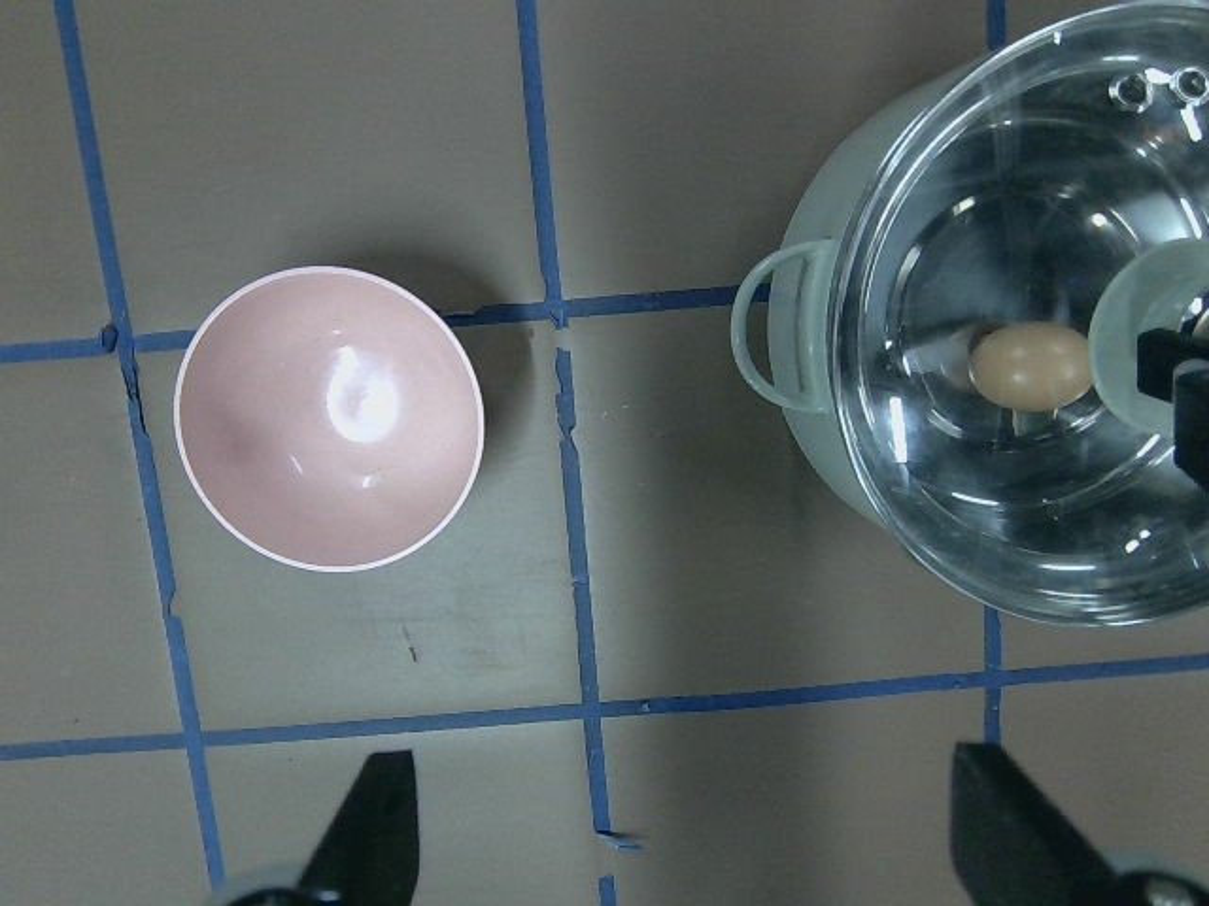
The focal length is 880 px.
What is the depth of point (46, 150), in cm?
46.3
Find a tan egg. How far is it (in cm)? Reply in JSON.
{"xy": [1030, 367], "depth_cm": 39.6}
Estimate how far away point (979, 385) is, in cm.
42.7
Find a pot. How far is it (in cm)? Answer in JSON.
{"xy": [979, 255], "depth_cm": 43.2}
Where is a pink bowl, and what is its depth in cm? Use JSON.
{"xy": [329, 410], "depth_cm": 48.1}
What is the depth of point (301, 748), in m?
0.526
